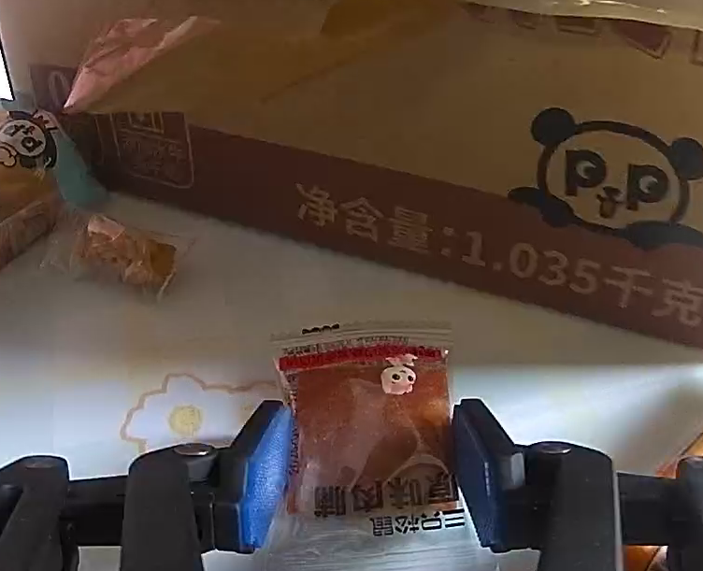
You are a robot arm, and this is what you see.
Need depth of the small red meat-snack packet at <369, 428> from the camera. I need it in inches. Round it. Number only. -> 6
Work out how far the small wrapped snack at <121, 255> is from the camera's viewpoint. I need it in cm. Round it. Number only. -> 22
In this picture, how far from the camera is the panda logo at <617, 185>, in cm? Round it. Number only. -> 17
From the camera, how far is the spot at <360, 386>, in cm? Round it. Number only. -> 15
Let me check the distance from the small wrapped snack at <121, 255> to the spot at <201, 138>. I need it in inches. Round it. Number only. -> 2
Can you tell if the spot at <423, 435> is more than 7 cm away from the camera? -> Yes
